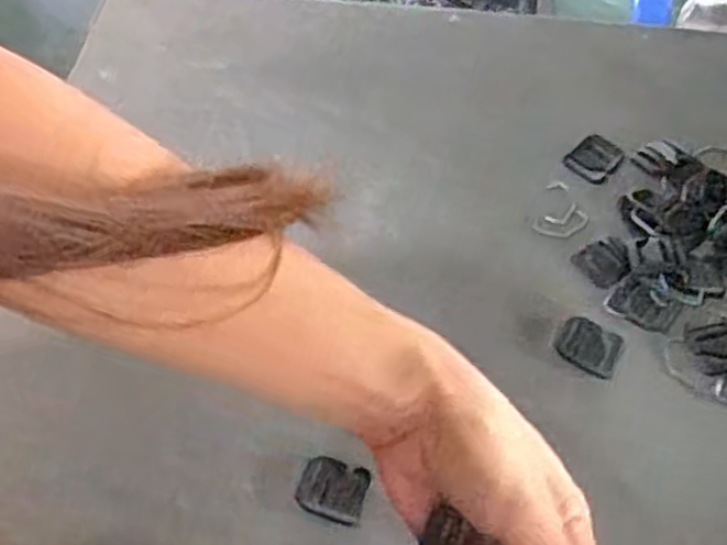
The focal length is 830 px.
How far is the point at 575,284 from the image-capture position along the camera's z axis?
1.631 ft

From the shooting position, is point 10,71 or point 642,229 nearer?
point 10,71

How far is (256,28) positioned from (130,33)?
94 millimetres

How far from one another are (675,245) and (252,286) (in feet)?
1.04

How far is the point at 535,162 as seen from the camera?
1.820 feet

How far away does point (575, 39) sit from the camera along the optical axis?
61.8cm

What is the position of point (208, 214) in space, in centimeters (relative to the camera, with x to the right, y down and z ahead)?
(-5.2, -1.9, 28.3)

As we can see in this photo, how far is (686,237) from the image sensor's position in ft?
1.68

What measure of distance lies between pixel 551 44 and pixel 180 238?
432 millimetres

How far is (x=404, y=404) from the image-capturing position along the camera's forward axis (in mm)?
308

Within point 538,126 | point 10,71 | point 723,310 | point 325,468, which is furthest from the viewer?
point 538,126

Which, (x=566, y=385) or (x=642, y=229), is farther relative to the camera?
(x=642, y=229)

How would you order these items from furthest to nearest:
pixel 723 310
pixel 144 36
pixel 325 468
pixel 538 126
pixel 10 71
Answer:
pixel 144 36, pixel 538 126, pixel 723 310, pixel 325 468, pixel 10 71

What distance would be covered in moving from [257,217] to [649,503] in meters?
0.26

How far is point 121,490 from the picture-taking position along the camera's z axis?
1.421 ft

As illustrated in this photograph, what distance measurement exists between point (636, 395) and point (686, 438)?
0.04 meters

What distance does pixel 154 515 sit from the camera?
1.396 ft

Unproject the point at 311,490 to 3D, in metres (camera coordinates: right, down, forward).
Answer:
(-0.026, 0.111, 0.426)

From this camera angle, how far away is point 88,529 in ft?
1.38

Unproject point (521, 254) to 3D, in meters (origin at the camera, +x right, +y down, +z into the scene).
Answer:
(0.098, -0.011, 0.511)

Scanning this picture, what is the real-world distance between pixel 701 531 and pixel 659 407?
6.8 cm

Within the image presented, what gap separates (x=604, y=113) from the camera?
0.57 metres

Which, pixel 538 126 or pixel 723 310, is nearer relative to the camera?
pixel 723 310
